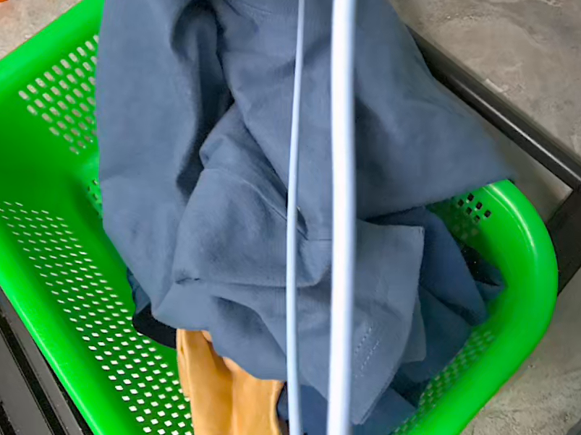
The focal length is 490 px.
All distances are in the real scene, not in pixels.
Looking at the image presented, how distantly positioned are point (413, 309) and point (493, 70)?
28.5cm

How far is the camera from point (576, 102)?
1.344 feet

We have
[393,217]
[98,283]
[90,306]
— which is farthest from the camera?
[98,283]

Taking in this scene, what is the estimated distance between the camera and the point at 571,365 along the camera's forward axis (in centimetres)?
34.1

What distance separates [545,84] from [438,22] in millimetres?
113

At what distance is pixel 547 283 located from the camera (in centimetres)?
26.7

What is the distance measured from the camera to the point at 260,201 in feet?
0.741

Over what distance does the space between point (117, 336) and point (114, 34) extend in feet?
0.614

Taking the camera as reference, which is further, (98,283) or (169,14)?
(98,283)

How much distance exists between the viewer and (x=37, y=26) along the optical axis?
1.685 feet

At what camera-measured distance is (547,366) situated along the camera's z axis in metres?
0.343

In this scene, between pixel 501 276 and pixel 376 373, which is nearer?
pixel 376 373

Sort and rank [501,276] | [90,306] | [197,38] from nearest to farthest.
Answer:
[197,38] → [501,276] → [90,306]

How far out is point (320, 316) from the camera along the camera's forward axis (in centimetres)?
22.1

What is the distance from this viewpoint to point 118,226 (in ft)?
0.940

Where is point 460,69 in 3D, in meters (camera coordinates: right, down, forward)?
(0.144, -0.116, 0.398)

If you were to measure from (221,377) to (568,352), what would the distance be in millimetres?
252

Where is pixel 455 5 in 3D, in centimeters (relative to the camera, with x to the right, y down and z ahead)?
(16.1, -19.1, 46.0)

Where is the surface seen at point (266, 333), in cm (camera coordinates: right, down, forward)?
(-1.0, 5.1, 23.2)

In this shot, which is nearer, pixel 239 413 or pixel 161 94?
pixel 161 94

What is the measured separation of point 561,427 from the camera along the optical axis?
0.329 metres

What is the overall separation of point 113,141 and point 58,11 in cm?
32.0

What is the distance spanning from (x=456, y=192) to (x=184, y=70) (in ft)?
0.530
